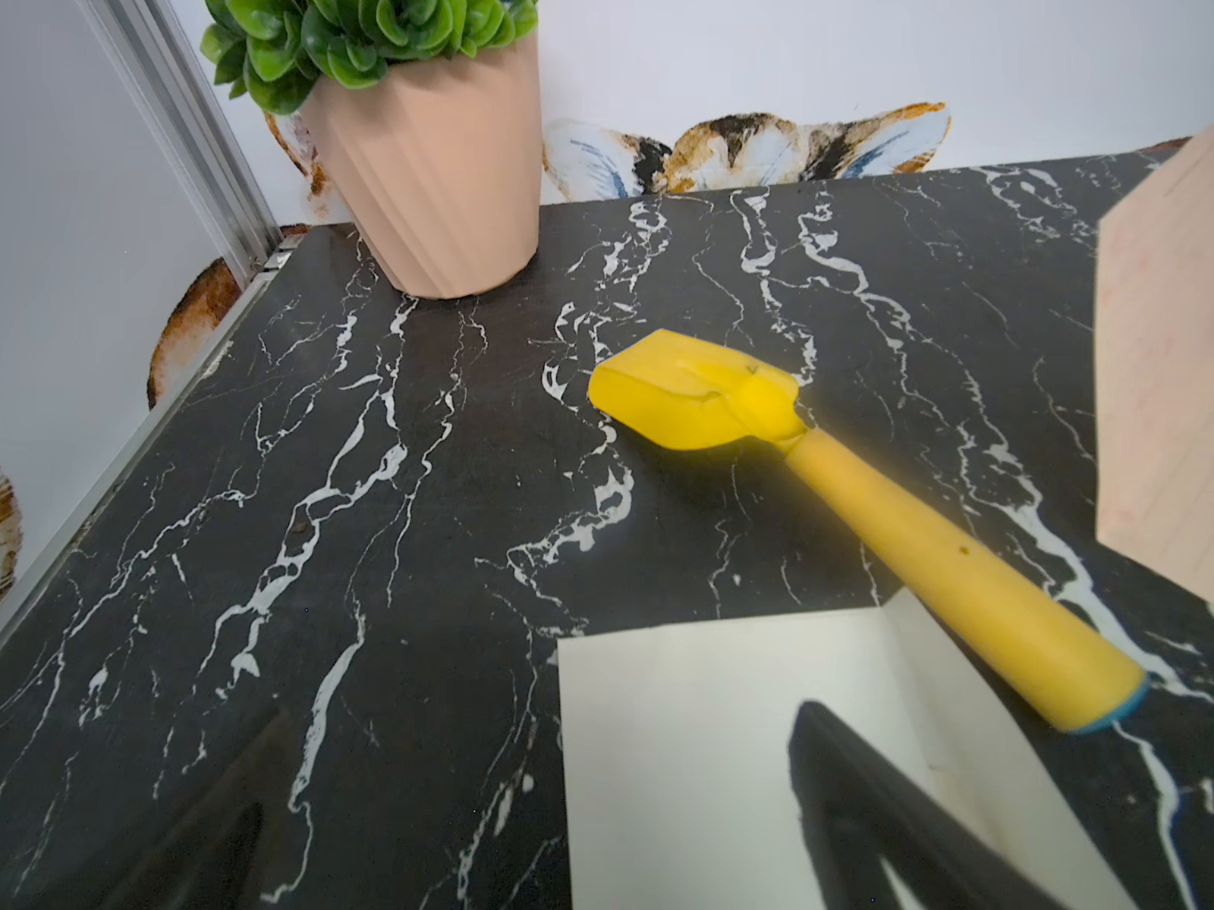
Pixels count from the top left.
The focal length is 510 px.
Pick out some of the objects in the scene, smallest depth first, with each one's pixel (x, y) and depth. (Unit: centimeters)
- white folded paper: [680, 795]; 14.3 cm
- yellow plastic scoop: [676, 390]; 20.9 cm
- potted green plant: [423, 115]; 23.2 cm

